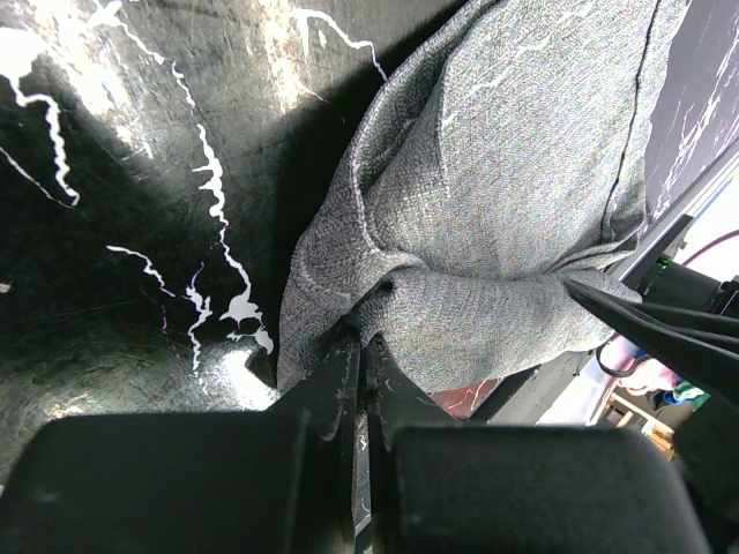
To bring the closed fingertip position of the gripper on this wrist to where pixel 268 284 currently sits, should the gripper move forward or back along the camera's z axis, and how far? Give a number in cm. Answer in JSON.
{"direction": "back", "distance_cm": 2.8}

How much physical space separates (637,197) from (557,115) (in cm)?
13.3

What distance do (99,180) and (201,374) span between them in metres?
0.058

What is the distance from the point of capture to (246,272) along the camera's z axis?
114 mm

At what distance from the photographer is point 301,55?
3.80 inches

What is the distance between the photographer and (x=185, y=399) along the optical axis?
0.120 m

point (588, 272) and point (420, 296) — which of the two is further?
point (588, 272)

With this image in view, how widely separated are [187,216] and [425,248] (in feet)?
0.279

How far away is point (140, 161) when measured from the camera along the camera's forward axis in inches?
3.31

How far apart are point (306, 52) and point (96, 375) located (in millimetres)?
85

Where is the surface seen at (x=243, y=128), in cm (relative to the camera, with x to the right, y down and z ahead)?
(-2.7, -3.2, 9.5)

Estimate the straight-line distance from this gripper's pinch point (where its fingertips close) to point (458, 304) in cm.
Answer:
3.9

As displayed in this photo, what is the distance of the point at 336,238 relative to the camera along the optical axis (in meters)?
0.120

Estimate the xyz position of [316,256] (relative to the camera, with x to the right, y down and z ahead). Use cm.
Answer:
(-1.4, -0.7, 12.0)

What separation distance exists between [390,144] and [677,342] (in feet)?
0.403

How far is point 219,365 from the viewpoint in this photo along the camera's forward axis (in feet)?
0.403

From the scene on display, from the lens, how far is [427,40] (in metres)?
0.117

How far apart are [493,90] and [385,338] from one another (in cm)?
8.7

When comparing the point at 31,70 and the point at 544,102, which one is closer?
the point at 31,70

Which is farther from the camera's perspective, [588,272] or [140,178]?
[588,272]

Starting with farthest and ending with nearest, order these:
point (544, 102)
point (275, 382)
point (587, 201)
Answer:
point (587, 201) > point (544, 102) > point (275, 382)

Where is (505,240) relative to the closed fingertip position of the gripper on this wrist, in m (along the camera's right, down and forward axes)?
(0.062, -0.037, 0.052)

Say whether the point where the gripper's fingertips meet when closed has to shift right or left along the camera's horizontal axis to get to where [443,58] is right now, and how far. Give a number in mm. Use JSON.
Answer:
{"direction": "right", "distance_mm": 22}

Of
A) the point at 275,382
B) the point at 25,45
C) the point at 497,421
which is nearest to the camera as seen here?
the point at 25,45

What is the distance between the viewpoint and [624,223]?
28.4cm

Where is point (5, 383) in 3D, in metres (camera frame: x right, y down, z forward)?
(-0.071, 0.020, 0.086)

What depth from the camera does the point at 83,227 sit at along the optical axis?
8.3 centimetres
